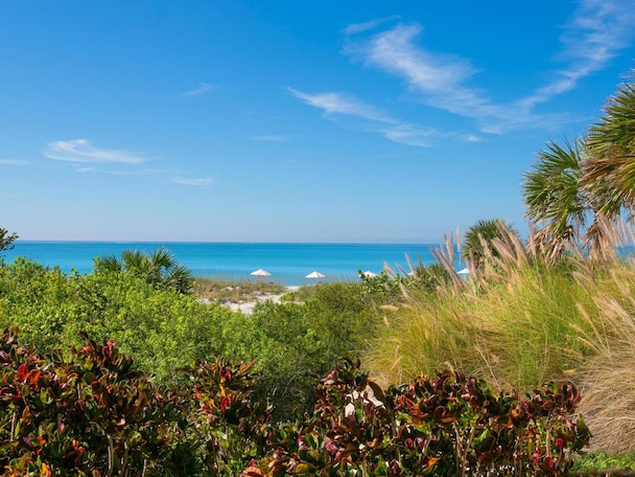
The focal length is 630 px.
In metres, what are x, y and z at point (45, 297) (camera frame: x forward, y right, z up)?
(7.91, -3.43, -0.74)

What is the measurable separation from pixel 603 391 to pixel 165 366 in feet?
12.0

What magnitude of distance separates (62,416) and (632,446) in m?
4.27

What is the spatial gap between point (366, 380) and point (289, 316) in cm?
484

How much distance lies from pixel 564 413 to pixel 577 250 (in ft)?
14.7

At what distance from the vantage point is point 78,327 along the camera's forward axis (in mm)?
6520

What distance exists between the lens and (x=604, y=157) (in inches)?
453

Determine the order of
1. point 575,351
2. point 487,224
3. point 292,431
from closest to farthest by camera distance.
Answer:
1. point 292,431
2. point 575,351
3. point 487,224

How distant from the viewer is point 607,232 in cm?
700

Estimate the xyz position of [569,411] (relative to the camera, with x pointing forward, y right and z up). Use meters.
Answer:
(2.26, 0.91, -0.62)

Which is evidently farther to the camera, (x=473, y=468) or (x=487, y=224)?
(x=487, y=224)

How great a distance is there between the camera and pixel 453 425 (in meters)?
2.05

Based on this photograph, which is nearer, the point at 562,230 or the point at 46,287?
the point at 46,287

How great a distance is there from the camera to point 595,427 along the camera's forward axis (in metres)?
4.86

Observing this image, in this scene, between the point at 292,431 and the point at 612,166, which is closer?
the point at 292,431

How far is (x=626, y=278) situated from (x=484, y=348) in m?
1.78

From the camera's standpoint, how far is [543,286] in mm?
6532

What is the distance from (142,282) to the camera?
8.93m

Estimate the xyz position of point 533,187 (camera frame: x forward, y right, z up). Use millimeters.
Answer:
(14124, 4872, 1144)

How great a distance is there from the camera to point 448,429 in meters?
1.93

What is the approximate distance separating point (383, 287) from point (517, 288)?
389 cm

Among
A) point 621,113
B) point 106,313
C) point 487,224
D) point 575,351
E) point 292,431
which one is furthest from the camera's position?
point 487,224

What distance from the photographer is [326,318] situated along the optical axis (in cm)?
777
